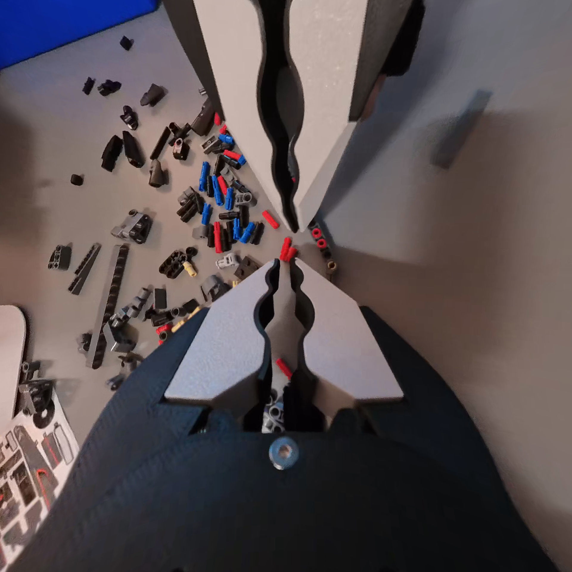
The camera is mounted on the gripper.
**Question:** I want the one farther from the camera, the spot at pixel (382,396) or the spot at pixel (373,152).
**Answer:** The spot at pixel (373,152).

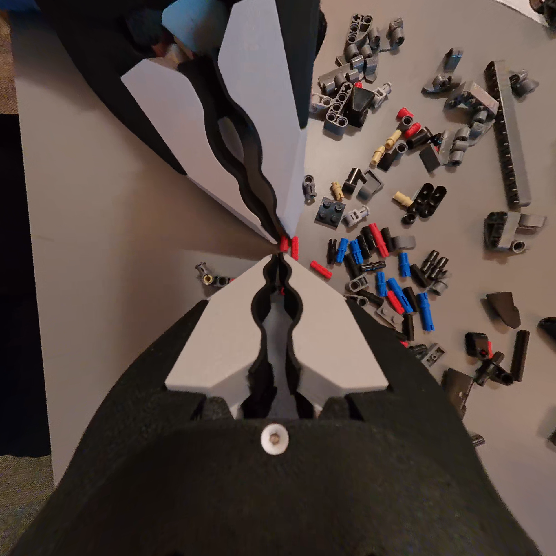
**Question:** I want the one farther from the camera, the spot at pixel (317,308) or the spot at pixel (153,413).
**Answer:** The spot at pixel (317,308).

